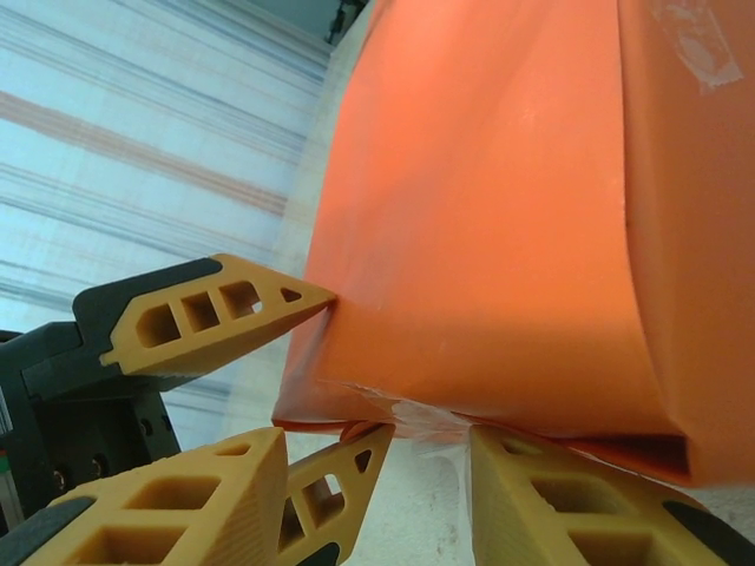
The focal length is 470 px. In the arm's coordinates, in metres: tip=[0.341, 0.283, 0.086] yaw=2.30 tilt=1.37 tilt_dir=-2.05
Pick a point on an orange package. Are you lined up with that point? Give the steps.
Orange package: pixel (533, 244)
Where the gripper would land if lowered straight down: (386, 449)
Error right in the picture ≈ 0.049 m
Error up in the picture ≈ 0.015 m
Picture right, in the arm's axes = (cos(yaw), sin(yaw)) = (cos(2.30), sin(2.30)) = (-0.666, 0.746)
Picture up, in the arm's axes = (-sin(yaw), cos(yaw)) = (-0.746, -0.666)
Move = error right · picture right + error up · picture up = 0.049 · (-0.666, 0.746) + 0.015 · (-0.746, -0.666) = (-0.044, 0.027) m
New position = tip + move = (0.341, 0.283) + (-0.044, 0.027) = (0.297, 0.310) m
Length of the move = √((-0.044)² + 0.027²) = 0.052 m
Lined up (within 0.02 m)? 0.052 ≥ 0.02, so no
